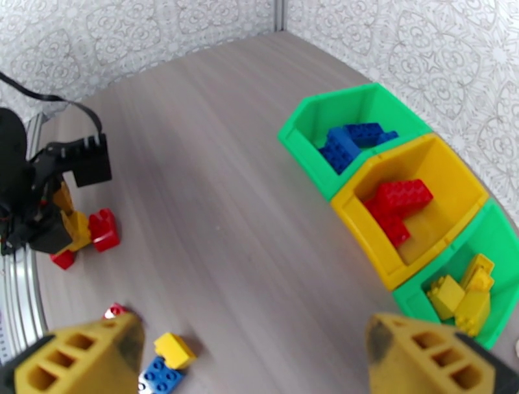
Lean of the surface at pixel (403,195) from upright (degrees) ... 87°
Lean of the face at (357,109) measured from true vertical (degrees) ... 3°
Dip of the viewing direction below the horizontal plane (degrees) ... 55°
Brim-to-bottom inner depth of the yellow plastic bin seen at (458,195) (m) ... 0.08 metres
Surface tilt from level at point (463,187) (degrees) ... 88°
